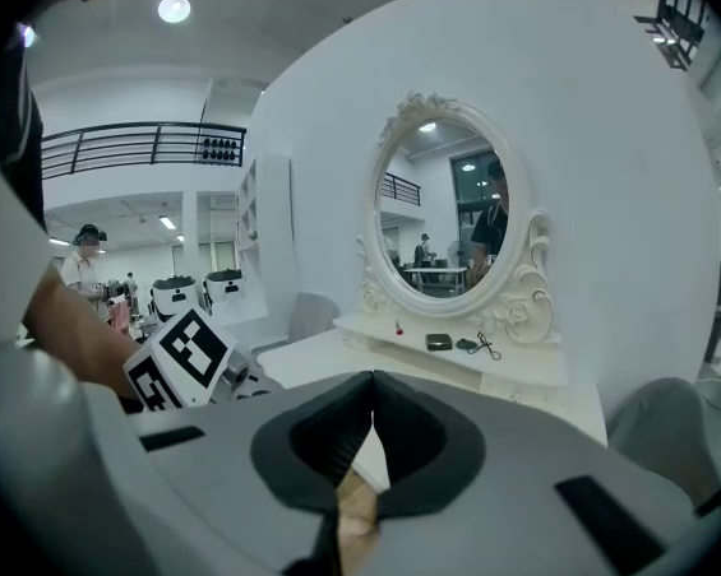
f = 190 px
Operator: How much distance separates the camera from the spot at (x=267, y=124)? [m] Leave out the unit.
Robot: 1.640
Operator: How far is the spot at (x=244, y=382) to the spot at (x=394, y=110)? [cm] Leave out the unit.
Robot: 83.2
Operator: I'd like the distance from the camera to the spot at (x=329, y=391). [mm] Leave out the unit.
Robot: 85
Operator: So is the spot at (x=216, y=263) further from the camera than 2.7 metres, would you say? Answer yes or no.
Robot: yes
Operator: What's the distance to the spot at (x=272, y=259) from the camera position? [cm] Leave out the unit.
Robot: 125.8
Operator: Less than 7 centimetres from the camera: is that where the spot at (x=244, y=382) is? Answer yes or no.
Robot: no
